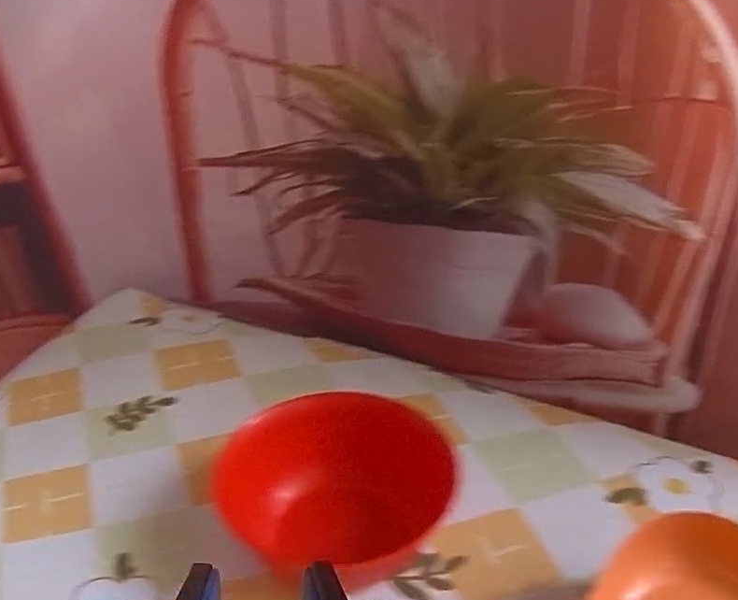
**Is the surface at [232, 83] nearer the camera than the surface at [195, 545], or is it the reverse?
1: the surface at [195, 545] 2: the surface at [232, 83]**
1

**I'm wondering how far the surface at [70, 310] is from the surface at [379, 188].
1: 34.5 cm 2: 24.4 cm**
1

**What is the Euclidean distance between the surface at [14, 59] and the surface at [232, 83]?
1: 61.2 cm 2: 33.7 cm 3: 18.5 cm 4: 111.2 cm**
3

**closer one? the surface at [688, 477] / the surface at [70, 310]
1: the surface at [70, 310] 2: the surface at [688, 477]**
2

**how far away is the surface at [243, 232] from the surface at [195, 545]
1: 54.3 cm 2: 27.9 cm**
2

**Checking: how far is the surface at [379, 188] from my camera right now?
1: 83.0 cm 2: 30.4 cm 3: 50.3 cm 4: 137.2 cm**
3

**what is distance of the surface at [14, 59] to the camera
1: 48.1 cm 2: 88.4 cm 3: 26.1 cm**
1

